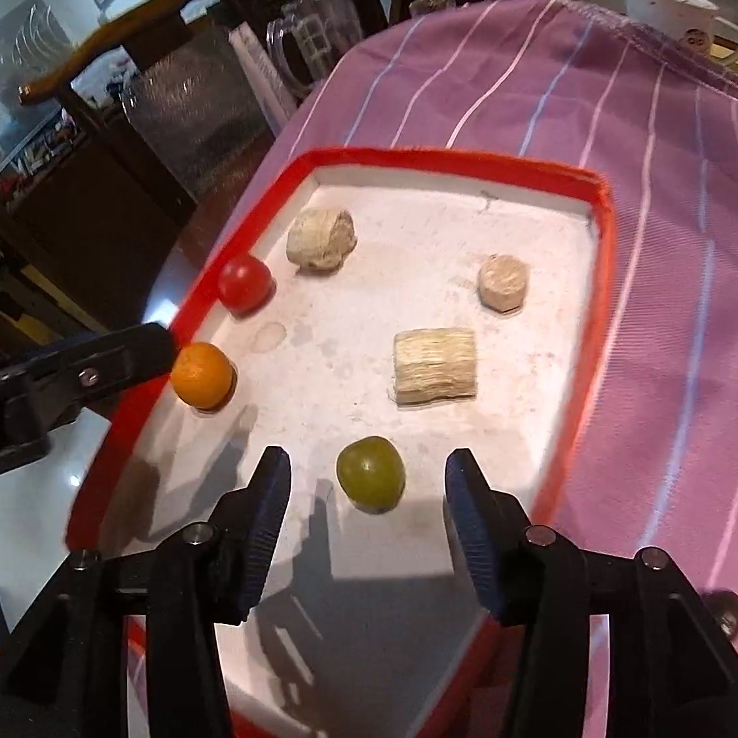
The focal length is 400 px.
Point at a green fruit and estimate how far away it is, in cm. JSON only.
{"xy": [369, 466], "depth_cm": 14.2}
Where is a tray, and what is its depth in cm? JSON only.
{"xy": [365, 644], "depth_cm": 12.6}
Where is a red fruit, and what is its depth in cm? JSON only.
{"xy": [245, 280], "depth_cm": 21.6}
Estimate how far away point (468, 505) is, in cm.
9.5
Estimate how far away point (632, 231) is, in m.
0.174
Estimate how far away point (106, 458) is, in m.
0.186
